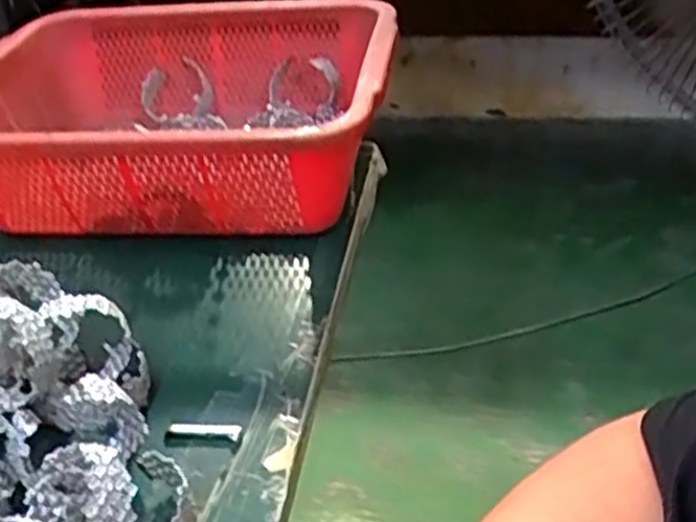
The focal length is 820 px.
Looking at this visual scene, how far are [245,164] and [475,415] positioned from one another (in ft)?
3.041

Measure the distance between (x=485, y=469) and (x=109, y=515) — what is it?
1019mm

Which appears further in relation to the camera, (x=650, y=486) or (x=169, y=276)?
(x=169, y=276)

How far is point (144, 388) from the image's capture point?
18.25 inches

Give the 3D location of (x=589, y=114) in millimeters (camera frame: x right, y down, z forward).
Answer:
(595, -361, 2024)

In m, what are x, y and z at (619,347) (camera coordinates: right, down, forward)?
(0.482, 0.154, 1.456)

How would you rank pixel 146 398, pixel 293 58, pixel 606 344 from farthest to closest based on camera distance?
pixel 606 344 → pixel 293 58 → pixel 146 398

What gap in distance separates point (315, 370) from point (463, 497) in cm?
87.4

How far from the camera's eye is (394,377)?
1.438 metres

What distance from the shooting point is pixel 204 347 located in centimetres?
50.5

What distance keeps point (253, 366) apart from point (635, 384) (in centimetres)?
121.3

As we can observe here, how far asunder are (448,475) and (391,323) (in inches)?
13.56

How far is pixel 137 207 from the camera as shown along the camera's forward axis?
580 mm

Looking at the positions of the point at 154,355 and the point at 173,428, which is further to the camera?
the point at 154,355

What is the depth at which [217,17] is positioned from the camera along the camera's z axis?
2.336 feet

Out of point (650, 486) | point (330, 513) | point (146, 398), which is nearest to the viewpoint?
point (650, 486)

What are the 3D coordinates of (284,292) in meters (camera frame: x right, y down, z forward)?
(-0.042, 0.021, 0.540)

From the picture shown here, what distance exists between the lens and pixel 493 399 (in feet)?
4.868

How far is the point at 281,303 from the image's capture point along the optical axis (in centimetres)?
53.0

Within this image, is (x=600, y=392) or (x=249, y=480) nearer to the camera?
(x=249, y=480)

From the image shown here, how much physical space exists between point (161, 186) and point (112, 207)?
49 millimetres

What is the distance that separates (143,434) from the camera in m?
0.429

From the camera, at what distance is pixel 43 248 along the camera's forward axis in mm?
605
